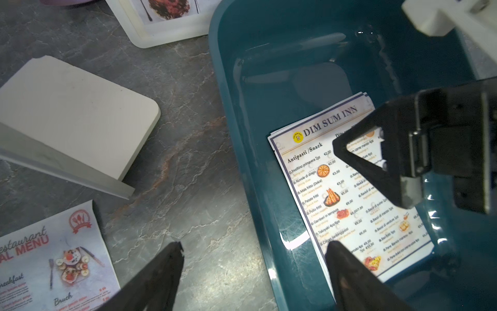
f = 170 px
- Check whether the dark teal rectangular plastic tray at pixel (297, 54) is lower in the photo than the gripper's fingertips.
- No.
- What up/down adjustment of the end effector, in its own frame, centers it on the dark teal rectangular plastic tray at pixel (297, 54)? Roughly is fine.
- Up: 4 in.
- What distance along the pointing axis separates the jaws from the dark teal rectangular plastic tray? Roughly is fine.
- 8 in.
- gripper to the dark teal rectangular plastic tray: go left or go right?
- Right.
